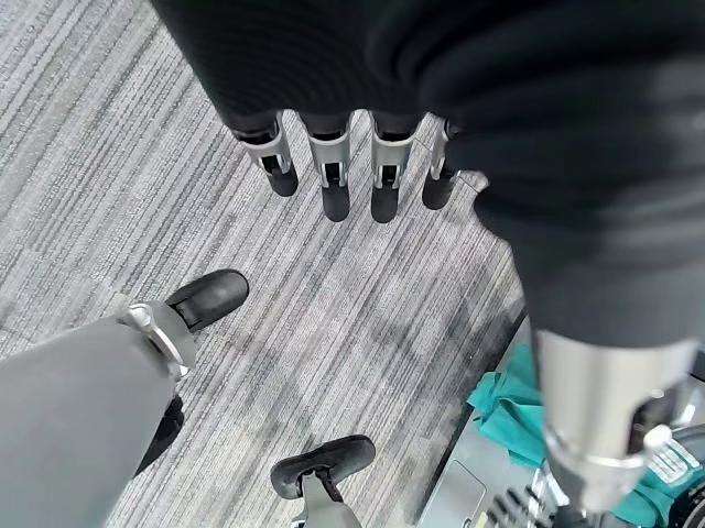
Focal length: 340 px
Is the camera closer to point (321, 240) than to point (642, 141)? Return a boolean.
false

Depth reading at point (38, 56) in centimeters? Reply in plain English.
The distance from the camera to point (38, 56) is 49.6 centimetres.

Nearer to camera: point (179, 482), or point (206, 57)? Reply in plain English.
In this photo, of point (179, 482) and point (206, 57), the one closer to the camera is point (206, 57).

